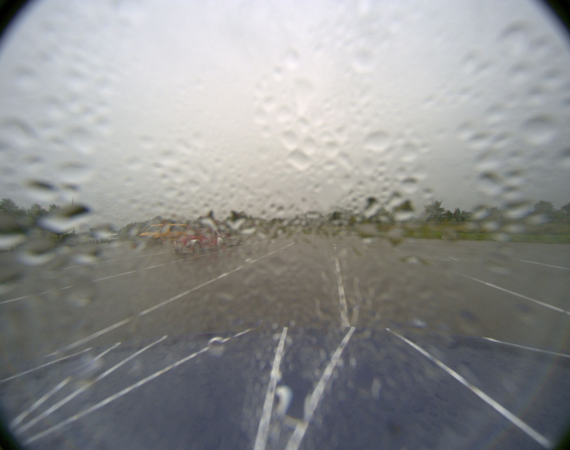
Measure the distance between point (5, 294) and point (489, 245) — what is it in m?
21.0

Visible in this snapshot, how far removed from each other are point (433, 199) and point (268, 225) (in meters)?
52.1

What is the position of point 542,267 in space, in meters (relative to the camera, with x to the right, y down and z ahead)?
(9.28, 1.44, 7.24)

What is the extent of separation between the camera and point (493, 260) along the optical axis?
854 cm

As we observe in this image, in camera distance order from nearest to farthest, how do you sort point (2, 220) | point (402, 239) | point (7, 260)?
point (7, 260) < point (402, 239) < point (2, 220)

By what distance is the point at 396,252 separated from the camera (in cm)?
1137

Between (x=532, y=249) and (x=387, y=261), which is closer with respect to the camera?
(x=387, y=261)

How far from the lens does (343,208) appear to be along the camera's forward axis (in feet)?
239

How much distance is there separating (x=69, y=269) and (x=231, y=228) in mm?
69918

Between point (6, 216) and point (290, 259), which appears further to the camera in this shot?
point (6, 216)

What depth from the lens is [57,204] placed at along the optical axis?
1201 inches

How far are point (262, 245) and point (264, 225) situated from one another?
194 feet

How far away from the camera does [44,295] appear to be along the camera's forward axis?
17.1 ft

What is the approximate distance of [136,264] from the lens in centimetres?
932

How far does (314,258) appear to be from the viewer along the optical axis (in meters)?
9.78

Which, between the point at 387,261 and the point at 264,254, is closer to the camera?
the point at 387,261

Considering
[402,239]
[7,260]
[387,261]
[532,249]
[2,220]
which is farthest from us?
[2,220]

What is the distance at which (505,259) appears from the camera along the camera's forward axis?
28.7 ft

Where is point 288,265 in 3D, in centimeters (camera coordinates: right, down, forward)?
(8, 157, 828)

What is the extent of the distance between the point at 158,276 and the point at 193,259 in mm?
4347

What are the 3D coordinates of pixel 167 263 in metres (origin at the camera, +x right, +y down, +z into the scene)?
(-5.67, 1.71, 9.52)

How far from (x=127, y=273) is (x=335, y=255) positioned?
9225mm

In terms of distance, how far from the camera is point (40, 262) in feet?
34.9
